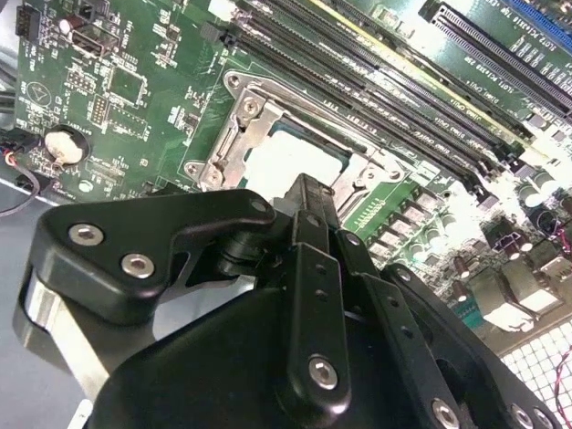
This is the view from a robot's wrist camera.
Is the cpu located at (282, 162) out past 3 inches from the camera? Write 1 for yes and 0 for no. 1
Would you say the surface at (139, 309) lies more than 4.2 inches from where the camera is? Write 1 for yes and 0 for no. 0
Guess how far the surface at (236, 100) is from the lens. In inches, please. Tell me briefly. Depth: 6.8 inches.
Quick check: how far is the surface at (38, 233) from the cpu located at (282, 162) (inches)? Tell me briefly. About 5.1 inches.
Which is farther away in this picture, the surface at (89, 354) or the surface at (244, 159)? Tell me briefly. That's the surface at (244, 159).
